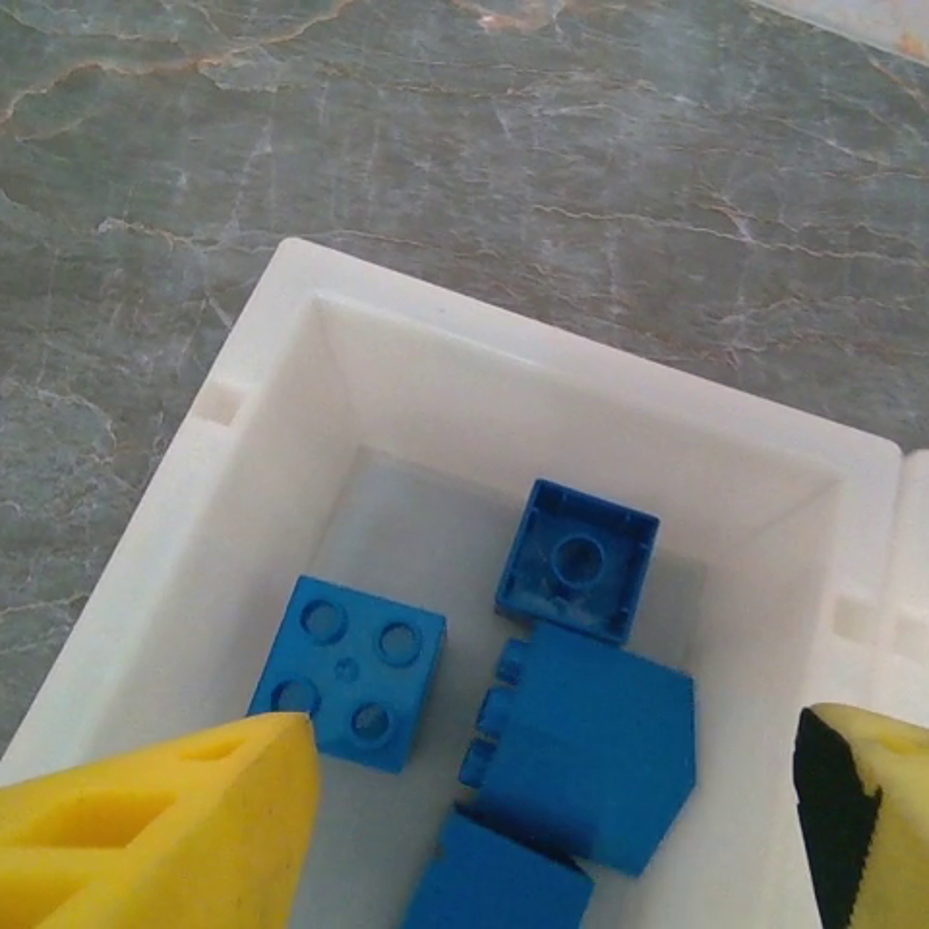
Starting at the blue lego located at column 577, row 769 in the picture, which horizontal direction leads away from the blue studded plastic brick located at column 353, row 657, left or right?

right

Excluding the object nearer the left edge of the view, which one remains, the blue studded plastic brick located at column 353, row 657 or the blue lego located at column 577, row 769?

the blue lego

